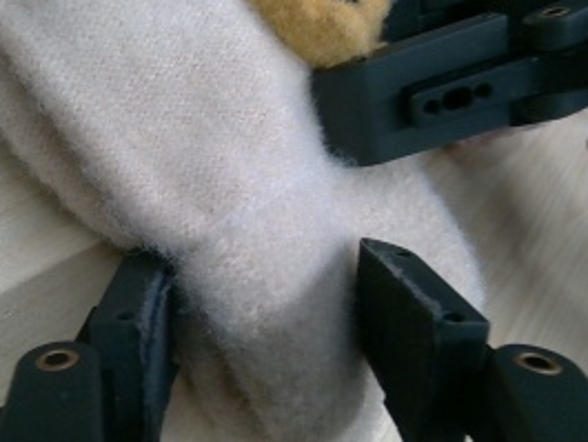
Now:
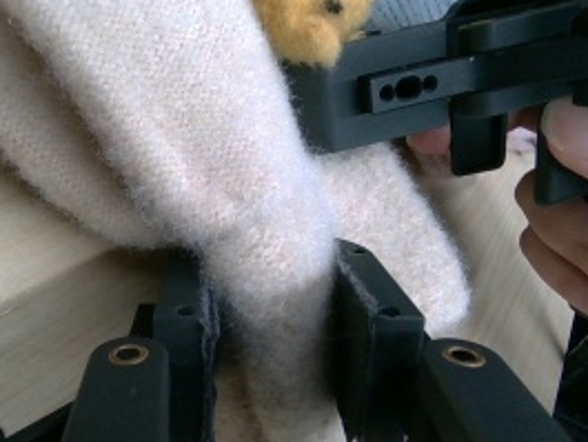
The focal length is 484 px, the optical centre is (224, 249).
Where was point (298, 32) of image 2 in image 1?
moved
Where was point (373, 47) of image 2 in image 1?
moved
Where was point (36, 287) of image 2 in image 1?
[27, 285]
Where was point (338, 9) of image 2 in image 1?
moved
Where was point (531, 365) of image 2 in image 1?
out of view
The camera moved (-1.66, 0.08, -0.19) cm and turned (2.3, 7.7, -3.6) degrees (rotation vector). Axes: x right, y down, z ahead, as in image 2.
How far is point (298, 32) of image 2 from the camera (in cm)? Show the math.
Match in image 1: it moved, so can't triangulate
Estimated depth ≈ 8.6 cm
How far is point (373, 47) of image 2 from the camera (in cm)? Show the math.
Match in image 1: it moved, so can't triangulate
Estimated depth ≈ 9.9 cm
